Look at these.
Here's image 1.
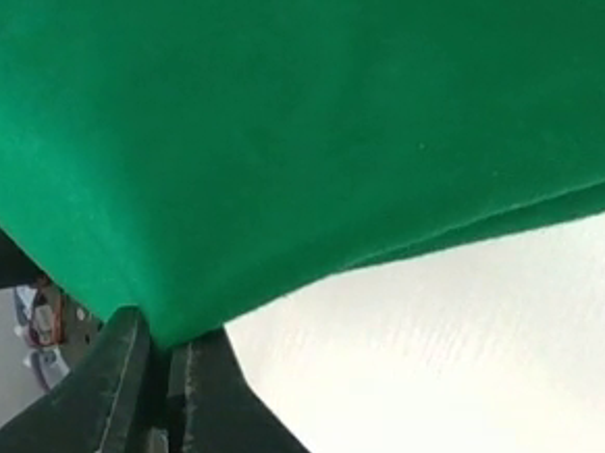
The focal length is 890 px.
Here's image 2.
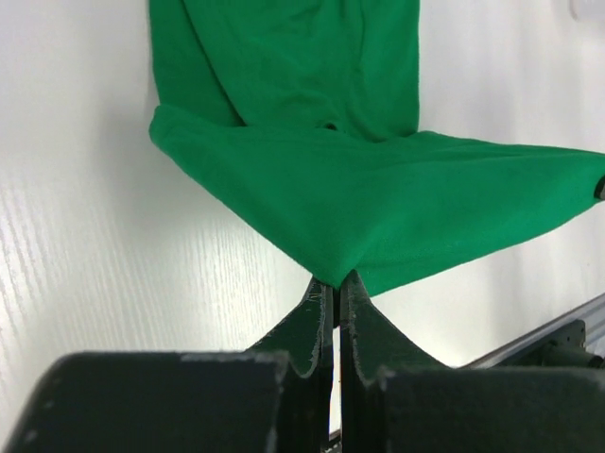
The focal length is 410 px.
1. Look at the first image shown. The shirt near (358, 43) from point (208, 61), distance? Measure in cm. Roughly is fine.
3 cm
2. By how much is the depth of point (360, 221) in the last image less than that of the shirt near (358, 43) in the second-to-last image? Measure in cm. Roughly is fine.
6 cm
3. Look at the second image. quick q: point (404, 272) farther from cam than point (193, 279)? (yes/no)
No
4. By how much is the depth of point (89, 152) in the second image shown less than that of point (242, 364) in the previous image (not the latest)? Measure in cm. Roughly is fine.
18 cm
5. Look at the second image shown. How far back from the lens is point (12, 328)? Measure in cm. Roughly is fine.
25 cm
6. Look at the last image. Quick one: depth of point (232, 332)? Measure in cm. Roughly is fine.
32 cm
